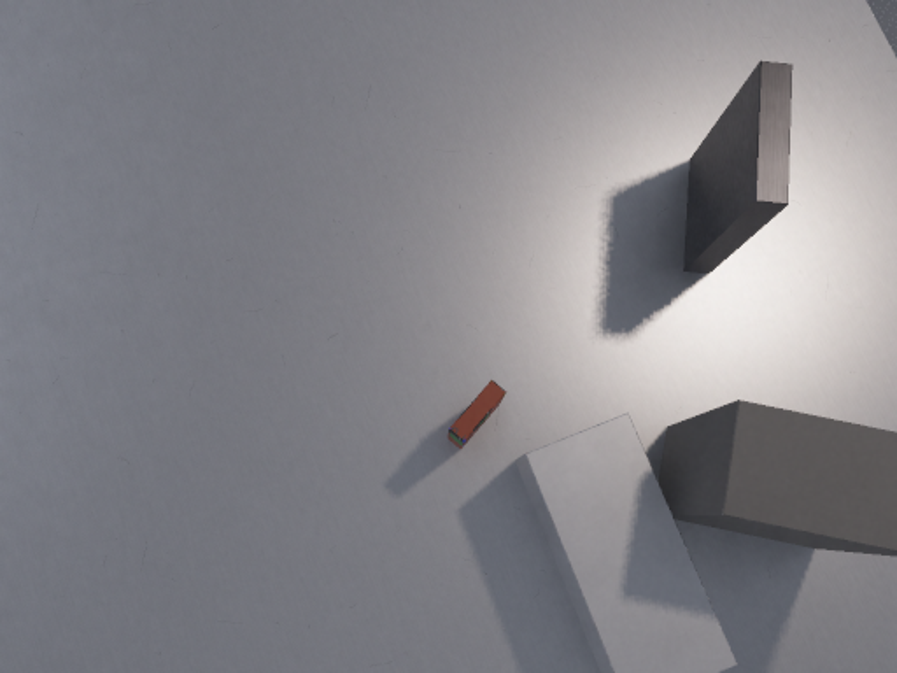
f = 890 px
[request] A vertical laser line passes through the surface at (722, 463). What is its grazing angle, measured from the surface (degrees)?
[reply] 1 degree
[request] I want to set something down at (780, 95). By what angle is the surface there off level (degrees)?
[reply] 1 degree
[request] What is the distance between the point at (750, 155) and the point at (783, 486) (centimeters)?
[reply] 20 cm
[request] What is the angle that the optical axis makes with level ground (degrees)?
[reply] 79 degrees
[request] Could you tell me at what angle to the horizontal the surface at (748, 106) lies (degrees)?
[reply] 90 degrees
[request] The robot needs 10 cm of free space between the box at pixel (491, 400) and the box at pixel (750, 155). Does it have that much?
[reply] yep
